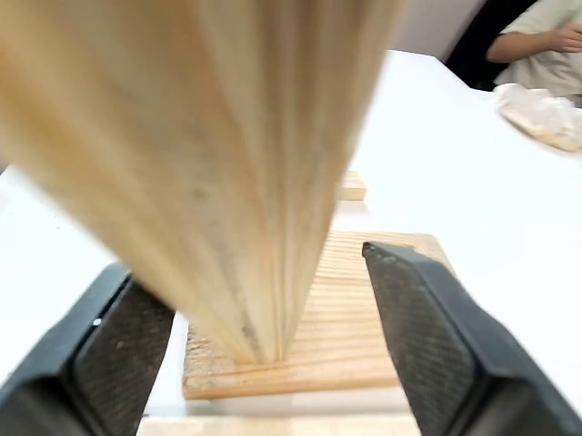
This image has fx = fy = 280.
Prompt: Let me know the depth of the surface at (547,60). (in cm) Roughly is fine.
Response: The camera is 94 cm from the surface at (547,60).

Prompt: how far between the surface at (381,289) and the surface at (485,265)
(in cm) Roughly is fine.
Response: Somewhere around 28 cm.

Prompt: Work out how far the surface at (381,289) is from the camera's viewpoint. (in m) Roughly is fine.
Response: About 0.09 m from the camera.

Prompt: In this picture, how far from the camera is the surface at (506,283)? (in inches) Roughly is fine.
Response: The camera is 11 in from the surface at (506,283).

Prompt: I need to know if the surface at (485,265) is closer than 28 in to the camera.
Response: Yes.

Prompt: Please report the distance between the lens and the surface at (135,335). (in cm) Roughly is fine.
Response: It's roughly 7 cm from the lens.

